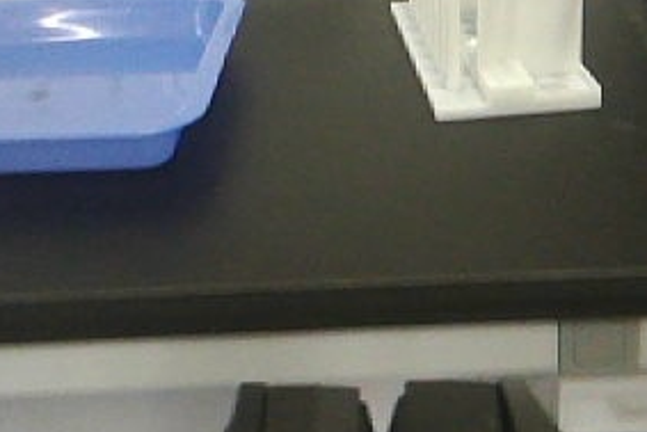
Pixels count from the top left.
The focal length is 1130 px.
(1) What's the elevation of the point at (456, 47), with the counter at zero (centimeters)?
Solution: 3.3 cm
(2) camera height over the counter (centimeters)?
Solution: 26.0 cm
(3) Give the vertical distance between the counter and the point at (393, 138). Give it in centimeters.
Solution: 0.0 cm
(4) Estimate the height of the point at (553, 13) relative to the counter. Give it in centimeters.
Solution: 4.9 cm
